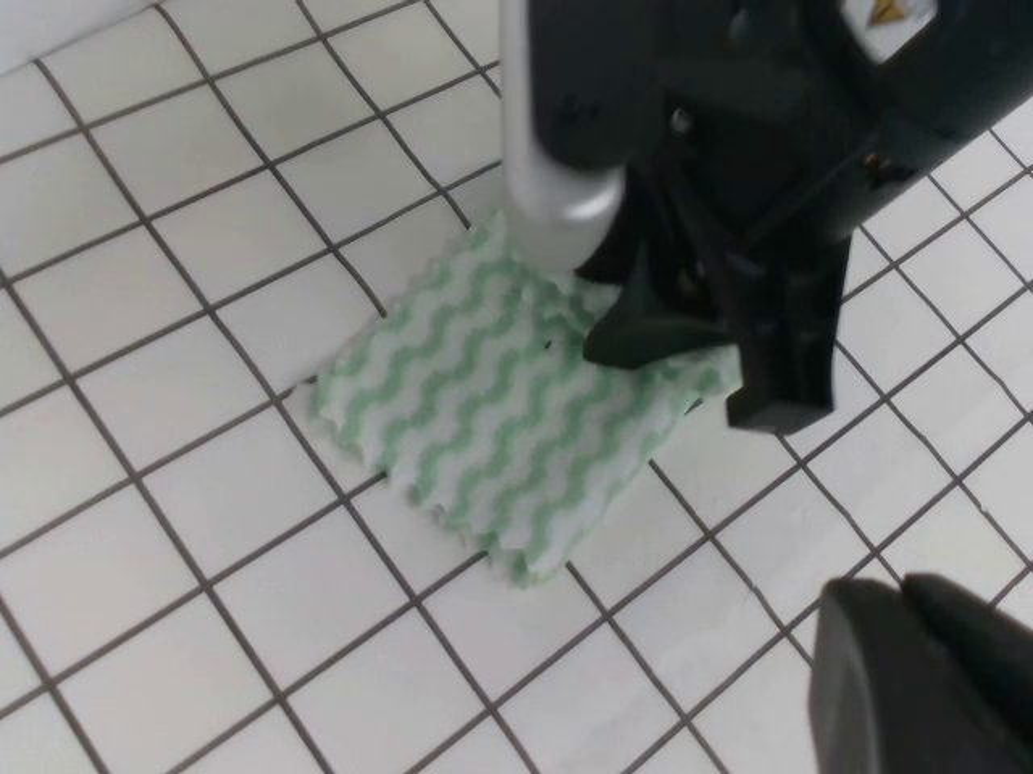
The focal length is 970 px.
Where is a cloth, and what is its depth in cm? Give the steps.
Position in the image: (472, 399)
Edges: (420, 287), (627, 482)
Size in pixels = √((627 - 420)² + (482 - 287)²) = 284 px
Physical size ≈ 9.9 cm
Depth = focal length · physical size / size in pixels = 970 · 9.9 / 284 = 33.8 cm
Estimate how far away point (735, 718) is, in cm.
30.9
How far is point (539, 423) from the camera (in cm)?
33.1
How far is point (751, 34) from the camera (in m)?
0.192
